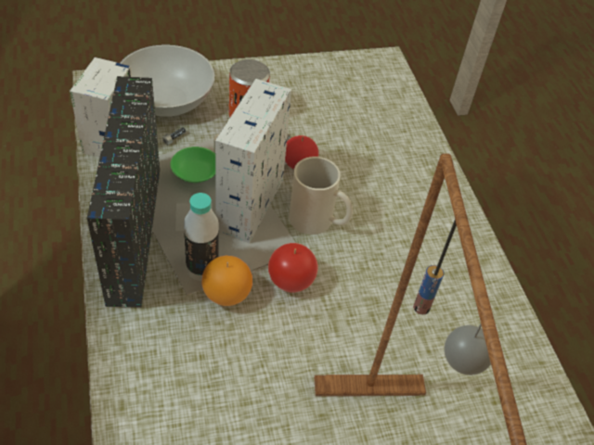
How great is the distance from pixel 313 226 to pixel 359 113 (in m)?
0.332

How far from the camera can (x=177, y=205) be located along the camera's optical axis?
125.0 centimetres

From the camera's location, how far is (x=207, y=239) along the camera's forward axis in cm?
108.1

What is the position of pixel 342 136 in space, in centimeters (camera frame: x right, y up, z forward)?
(8.8, 16.4, 140.3)

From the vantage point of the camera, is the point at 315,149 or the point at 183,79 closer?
the point at 315,149

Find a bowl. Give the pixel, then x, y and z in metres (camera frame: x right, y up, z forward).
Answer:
(173, 77), at (-0.246, 0.289, 1.458)

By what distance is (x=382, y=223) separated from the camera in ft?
4.160

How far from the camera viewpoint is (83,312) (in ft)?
6.602

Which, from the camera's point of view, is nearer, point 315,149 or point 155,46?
point 315,149

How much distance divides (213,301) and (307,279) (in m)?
0.146

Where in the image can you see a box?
[125,193]

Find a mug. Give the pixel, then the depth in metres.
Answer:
(314, 202), 1.177 metres

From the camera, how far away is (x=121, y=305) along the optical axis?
110.8cm

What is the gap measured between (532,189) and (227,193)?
1604 millimetres

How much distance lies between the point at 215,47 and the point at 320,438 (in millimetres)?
2089

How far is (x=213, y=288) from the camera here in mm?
1084

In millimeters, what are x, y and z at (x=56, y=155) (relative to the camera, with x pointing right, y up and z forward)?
(-784, 219, 2387)

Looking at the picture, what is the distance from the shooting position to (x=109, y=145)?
1.041 metres

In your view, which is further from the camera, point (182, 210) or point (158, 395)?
point (182, 210)

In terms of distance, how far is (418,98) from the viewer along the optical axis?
1495mm
